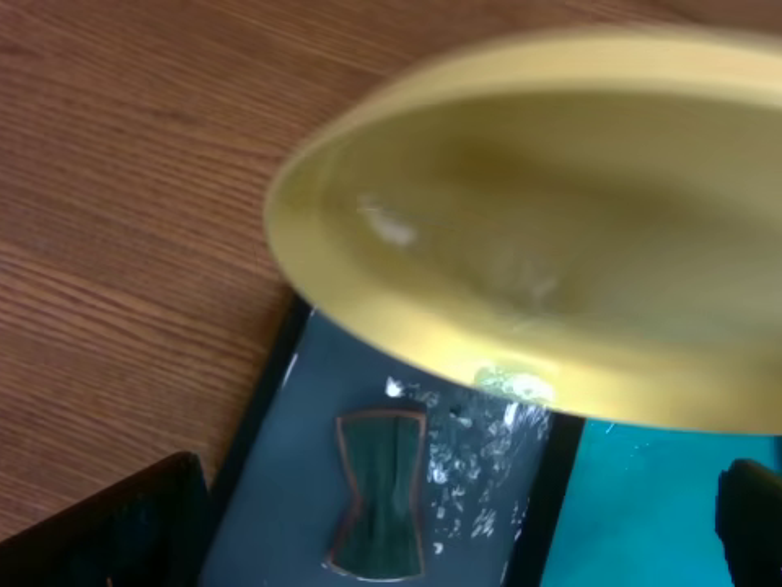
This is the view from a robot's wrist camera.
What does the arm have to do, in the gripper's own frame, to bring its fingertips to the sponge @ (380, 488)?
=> The gripper should go 51 mm to the left, 173 mm down and 164 mm forward.
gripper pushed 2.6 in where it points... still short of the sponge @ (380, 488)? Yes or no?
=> Yes
